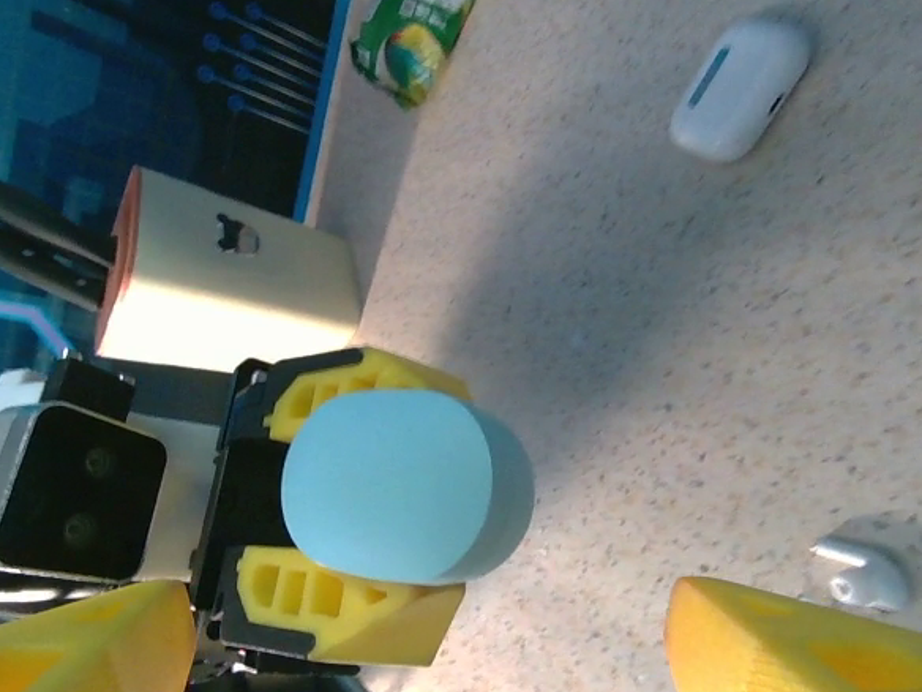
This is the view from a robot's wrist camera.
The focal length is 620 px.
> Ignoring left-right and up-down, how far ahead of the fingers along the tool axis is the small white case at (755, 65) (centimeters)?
23.0
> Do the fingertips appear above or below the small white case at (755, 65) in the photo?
below
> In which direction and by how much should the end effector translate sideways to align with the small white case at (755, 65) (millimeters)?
143 right
